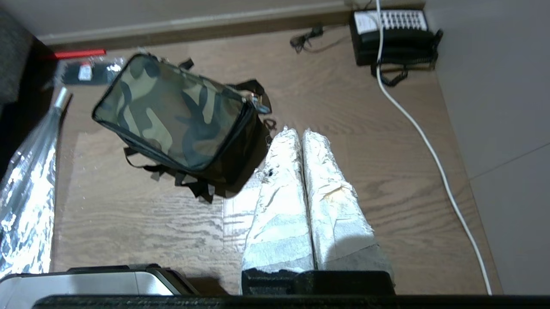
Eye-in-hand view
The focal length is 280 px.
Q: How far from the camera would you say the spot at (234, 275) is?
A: Looks like 63.8 centimeters.
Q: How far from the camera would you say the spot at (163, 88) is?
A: Looks like 60.6 centimeters.
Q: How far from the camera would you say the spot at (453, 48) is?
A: Looks like 67.8 centimeters.
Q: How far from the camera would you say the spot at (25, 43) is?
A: Looks like 76.9 centimeters.
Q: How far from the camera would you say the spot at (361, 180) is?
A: Looks like 68.4 centimeters.
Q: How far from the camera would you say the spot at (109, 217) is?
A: Looks like 70.4 centimeters.
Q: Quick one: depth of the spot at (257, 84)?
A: 76.5 centimeters or so.
